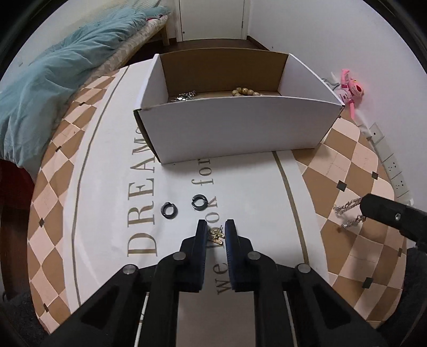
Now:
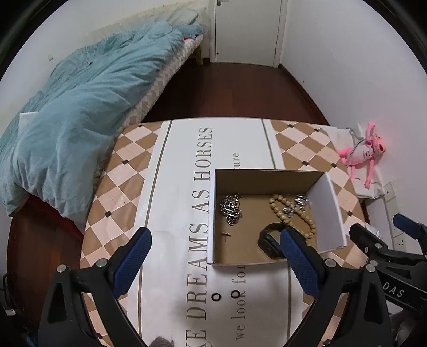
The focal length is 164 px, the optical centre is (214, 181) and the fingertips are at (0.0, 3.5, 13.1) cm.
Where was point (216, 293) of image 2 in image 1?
[169, 204]
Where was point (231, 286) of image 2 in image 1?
[192, 191]
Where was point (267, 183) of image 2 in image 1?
[227, 72]
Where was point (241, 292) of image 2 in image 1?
[210, 198]
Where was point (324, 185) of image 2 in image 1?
[293, 65]
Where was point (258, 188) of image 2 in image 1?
[216, 79]
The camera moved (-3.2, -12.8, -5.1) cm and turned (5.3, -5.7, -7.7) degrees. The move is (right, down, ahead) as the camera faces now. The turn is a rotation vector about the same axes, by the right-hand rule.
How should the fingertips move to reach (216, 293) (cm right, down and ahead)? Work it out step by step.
Match in image 1: (169, 204)
Lens distortion: too large to triangulate
Estimated depth ≈ 19.0 cm
Right of the camera ≈ 0.3 cm
Down from the camera ≈ 15.7 cm
Offset = (right, down, depth) - fingertips = (0.3, 15.7, 19.0) - (0.0, 3.5, 13.1) = (0.3, 12.2, 5.9) cm
If I closed now, would that point be between the fingertips? no
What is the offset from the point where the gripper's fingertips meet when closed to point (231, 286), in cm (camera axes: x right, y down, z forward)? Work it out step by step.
Match in image 1: (192, 191)
Lens distortion: too large to triangulate
Estimated depth ≈ 19.7 cm
Right of the camera ≈ 2.4 cm
Down from the camera ≈ 14.8 cm
Offset = (right, down, depth) - fingertips = (2.4, 14.8, 19.7) - (0.0, 3.5, 13.1) = (2.4, 11.3, 6.6) cm
If I closed now, would that point be between the fingertips? no
